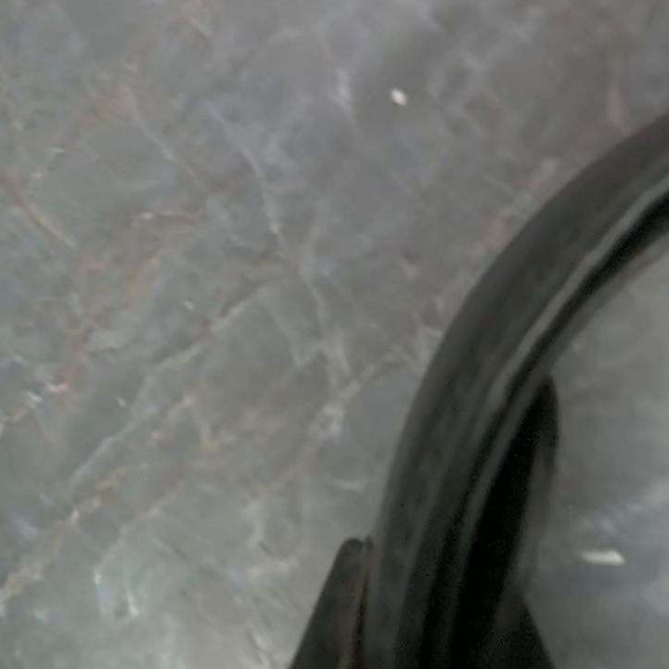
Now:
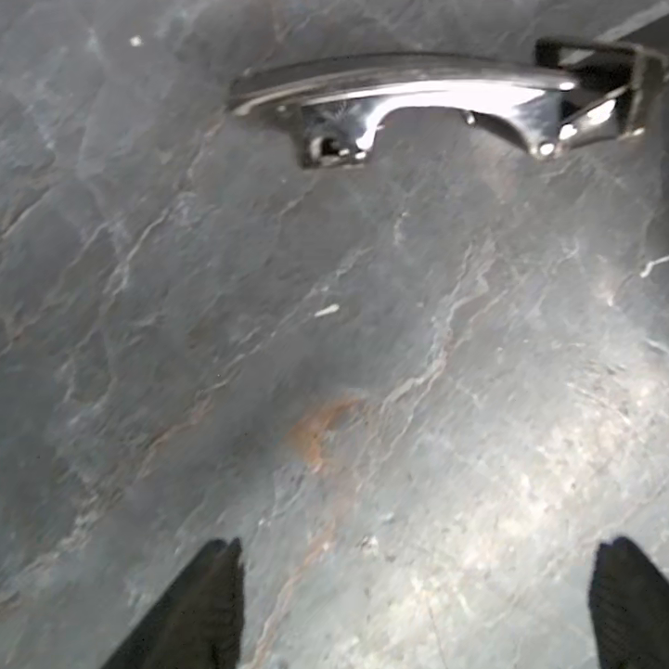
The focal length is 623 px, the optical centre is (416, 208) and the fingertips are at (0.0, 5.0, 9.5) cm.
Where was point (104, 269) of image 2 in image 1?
[313, 403]
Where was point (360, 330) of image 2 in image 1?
[651, 606]
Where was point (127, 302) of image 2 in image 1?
[334, 454]
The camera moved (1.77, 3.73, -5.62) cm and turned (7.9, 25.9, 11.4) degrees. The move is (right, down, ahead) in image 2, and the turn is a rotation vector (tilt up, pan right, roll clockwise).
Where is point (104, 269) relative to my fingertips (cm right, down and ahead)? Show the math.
Same point in image 1: (313, 403)
Lens distortion: small
Corrected for the turn = (313, 403) rotated by (-7.9, -25.9, -11.4) degrees = (25, 608)
Disparity in y = 608 - 269 = 339 px
Pixels from centre = 608 - 208 = 400 px
Depth = (focal length · move down - pixels from centre · move ahead) / disparity = (623 · 3.73 - 400 · (-5.62)) / 339 = (2323.79 - (-2248)) / 339 = 4571.79 / 339 = 13.5 cm
Right of the camera = (x - centre x) · depth / focal length = (104 - 416) · 13.5 / 623 = -6.8 cm
Down from the camera = (y - centre y) · depth / focal length = (269 - 208) · 13.5 / 623 = 1.3 cm
Offset = (right, down, depth) - fingertips = (-6.8, 1.3, 13.5) - (0.0, 5.0, 9.5) = (-6.8, -3.7, 4.0) cm
Is that point where the fingertips would close? no
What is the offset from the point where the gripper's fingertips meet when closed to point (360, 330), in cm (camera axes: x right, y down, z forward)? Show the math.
Same point in image 1: (651, 606)
Lens distortion: small
Corrected for the turn = (651, 606) rotated by (-7.9, -25.9, -11.4) degrees = (450, 665)
Disparity in y = 665 - 330 = 335 px
Pixels from centre = 665 - 208 = 457 px
Depth = (focal length · move down - pixels from centre · move ahead) / disparity = (623 · 3.73 - 457 · (-5.62)) / 335 = (2323.79 - (-2568.34)) / 335 = 4892.13 / 335 = 14.6 cm
Right of the camera ≈ -1.3 cm
Down from the camera ≈ 2.7 cm
Offset = (right, down, depth) - fingertips = (-1.3, 2.7, 14.6) - (0.0, 5.0, 9.5) = (-1.3, -2.3, 5.1) cm
Is that point where the fingertips would close? no
